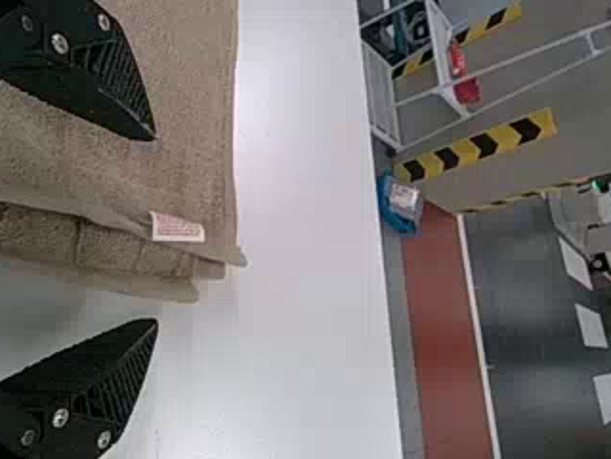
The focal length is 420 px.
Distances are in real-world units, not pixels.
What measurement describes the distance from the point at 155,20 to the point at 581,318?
665.6 cm

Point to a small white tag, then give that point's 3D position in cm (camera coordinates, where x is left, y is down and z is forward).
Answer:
(178,228), at (6.4, 0.0, 21.2)

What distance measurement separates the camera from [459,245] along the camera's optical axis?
111.70 inches

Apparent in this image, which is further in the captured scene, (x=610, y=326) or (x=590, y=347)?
(x=610, y=326)

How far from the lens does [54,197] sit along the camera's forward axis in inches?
7.07

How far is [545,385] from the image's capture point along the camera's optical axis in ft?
11.68

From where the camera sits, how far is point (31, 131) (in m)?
0.19

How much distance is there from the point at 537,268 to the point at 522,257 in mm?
499

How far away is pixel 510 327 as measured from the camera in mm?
3243

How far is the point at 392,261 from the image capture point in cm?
209.4

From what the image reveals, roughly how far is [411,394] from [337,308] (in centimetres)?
180.3

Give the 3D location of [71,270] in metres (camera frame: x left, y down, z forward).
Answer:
(0.102, 0.018, 0.183)

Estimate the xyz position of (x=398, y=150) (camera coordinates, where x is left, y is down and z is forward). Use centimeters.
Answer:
(-50.4, -43.1, 224.3)

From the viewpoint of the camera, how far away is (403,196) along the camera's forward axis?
6.722 feet

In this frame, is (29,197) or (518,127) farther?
(518,127)

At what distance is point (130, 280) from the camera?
0.20 meters

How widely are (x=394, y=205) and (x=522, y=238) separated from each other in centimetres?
283.8

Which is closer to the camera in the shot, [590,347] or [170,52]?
[170,52]
